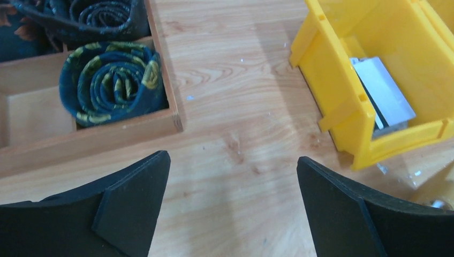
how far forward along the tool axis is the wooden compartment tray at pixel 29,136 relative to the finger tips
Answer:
59 millimeters
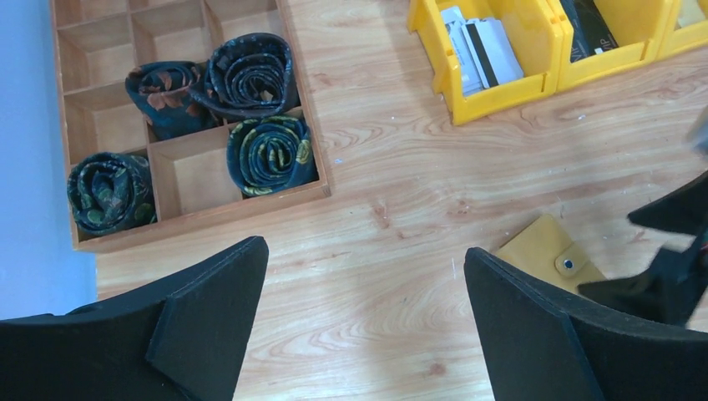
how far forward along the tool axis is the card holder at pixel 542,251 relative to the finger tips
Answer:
118 millimeters
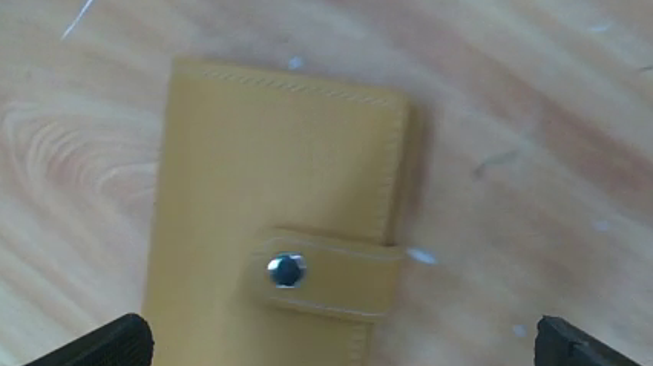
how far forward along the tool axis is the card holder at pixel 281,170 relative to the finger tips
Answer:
51 millimeters
